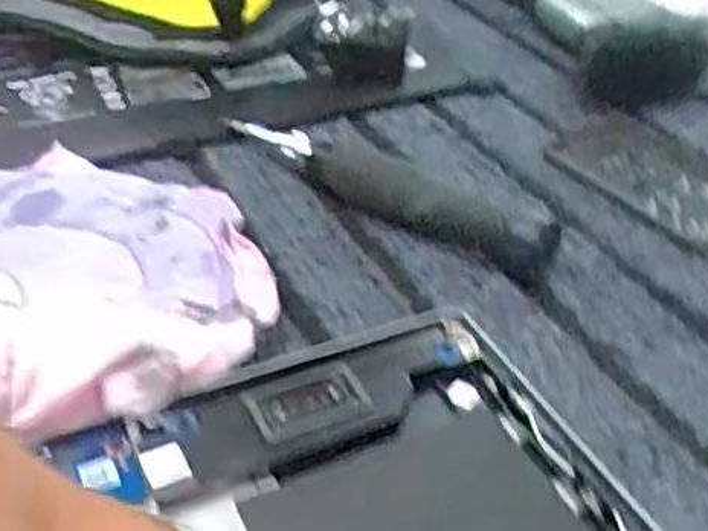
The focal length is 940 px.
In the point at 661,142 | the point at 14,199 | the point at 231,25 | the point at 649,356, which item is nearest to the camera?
the point at 649,356

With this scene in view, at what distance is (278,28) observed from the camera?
45.3 cm

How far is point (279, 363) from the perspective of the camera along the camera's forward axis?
254 millimetres

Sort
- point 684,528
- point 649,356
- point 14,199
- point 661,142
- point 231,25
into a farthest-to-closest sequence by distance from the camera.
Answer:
point 231,25 → point 661,142 → point 14,199 → point 649,356 → point 684,528

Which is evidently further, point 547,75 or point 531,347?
point 547,75

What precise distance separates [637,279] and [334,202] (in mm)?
106

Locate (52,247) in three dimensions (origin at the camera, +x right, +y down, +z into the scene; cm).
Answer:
(-9.7, -0.6, 30.2)

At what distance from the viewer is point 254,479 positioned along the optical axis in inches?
8.78

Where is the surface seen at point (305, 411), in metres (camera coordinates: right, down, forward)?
(-0.012, 0.037, 0.238)

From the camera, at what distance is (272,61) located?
41.0 cm

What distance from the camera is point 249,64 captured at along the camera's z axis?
0.41m

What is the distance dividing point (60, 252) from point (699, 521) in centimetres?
20.2

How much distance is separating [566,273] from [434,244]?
0.04m

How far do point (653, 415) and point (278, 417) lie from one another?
0.10m

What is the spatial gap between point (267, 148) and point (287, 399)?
13.6 centimetres

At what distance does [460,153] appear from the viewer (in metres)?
0.36

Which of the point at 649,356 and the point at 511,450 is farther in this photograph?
the point at 649,356

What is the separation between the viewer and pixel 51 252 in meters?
0.30

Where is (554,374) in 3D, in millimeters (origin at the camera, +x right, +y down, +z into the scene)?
(57, 31, 267)

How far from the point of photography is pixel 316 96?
39.4 centimetres

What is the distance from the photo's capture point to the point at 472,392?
0.25 meters

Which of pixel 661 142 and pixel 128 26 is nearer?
pixel 661 142

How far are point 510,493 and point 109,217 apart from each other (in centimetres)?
16.4
